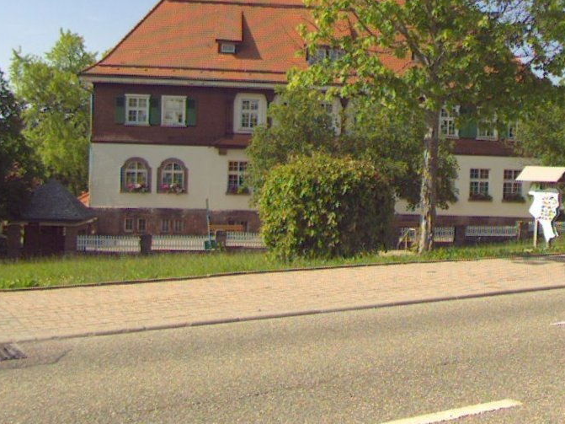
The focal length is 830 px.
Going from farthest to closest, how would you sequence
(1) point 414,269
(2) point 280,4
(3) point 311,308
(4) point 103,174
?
(2) point 280,4
(4) point 103,174
(1) point 414,269
(3) point 311,308

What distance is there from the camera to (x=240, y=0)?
51713 millimetres

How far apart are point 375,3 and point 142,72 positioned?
117 ft

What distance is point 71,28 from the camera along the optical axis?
66607 mm

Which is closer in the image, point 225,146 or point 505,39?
point 505,39

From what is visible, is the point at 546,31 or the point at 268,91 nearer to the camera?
the point at 546,31

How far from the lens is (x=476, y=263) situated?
12153 millimetres

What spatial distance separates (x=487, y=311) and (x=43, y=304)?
15.1 ft

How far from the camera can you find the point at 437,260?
12167mm

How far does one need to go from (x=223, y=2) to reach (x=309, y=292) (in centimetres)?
4421

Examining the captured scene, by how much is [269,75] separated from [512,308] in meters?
39.8

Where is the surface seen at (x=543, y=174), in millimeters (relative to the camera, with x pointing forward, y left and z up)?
(23300, -7371, 1037)

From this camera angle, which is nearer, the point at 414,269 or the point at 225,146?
the point at 414,269

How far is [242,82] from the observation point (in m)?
48.4

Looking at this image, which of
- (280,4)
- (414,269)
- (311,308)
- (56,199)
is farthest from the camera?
(280,4)

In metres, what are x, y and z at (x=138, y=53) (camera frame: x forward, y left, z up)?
(48.31, 8.45, 8.95)

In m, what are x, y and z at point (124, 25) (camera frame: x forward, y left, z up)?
(49.37, 9.50, 10.75)

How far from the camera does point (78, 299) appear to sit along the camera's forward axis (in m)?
8.69

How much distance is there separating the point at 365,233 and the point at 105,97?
113 ft

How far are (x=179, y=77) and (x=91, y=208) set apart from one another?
9.24 m

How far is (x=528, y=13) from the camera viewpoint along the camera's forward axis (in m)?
12.3

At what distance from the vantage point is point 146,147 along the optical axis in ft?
158

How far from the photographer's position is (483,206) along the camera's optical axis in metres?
50.3
